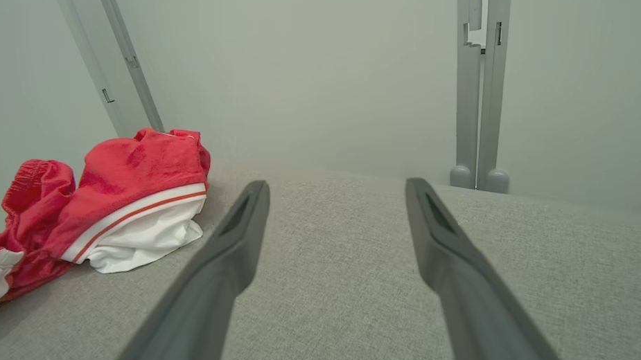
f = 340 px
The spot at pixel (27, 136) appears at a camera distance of 72 centimetres.
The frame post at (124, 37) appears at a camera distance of 104 centimetres.
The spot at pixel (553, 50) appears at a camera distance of 50 centimetres.
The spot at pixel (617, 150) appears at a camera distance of 51 centimetres.
